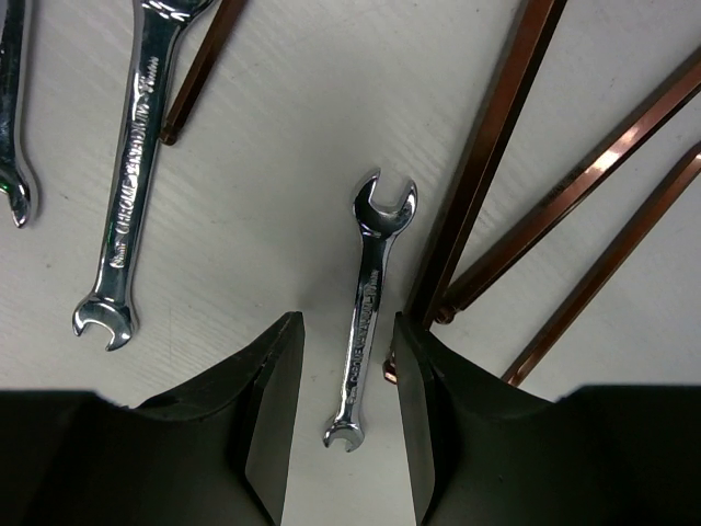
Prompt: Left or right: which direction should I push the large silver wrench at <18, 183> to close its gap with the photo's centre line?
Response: Right.

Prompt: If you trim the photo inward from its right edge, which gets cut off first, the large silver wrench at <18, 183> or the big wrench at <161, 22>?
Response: The big wrench.

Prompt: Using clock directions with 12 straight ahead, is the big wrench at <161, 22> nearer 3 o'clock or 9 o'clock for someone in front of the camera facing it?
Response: 3 o'clock.

